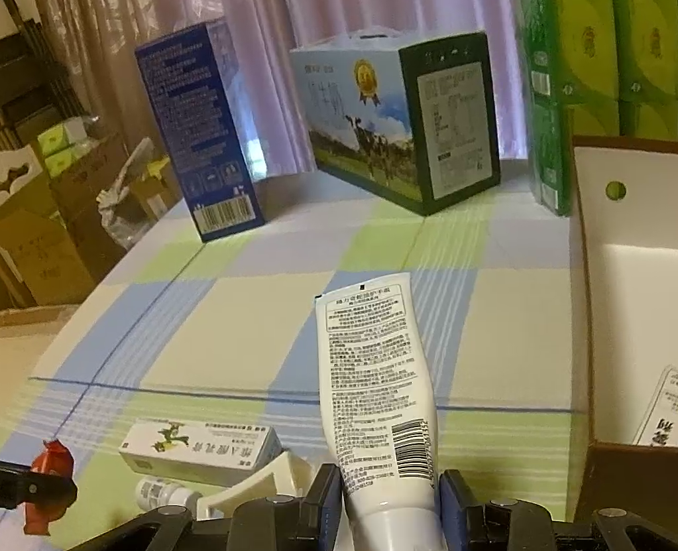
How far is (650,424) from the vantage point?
0.241 metres

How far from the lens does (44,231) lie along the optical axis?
1.152m

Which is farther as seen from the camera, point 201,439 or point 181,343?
point 181,343

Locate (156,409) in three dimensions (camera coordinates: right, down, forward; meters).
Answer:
(-0.165, 0.114, 0.413)

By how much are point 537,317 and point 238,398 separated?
0.851 ft

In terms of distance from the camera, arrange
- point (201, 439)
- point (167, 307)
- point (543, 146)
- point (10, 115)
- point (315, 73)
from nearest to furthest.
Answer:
point (201, 439), point (543, 146), point (167, 307), point (315, 73), point (10, 115)

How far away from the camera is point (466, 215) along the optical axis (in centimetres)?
56.3

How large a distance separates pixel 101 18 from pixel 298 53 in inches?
55.51

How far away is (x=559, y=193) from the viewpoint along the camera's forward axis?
505 mm

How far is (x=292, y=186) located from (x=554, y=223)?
0.399 metres

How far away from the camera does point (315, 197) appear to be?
696mm

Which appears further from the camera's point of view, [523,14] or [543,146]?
[543,146]

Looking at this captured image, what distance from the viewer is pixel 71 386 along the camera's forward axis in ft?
1.555

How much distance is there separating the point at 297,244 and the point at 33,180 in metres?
1.220

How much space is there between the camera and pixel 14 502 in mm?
193

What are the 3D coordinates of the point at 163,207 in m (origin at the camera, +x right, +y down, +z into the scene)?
(-0.442, -0.183, 1.197)

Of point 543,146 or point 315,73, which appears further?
point 315,73

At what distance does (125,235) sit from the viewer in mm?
1229

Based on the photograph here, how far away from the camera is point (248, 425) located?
14.58 inches

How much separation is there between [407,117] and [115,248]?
108.9cm

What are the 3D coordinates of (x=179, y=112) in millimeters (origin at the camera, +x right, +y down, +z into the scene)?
(-195, -203, 563)

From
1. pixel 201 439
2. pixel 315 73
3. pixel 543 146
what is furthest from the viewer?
pixel 315 73

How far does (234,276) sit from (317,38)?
1.141 metres
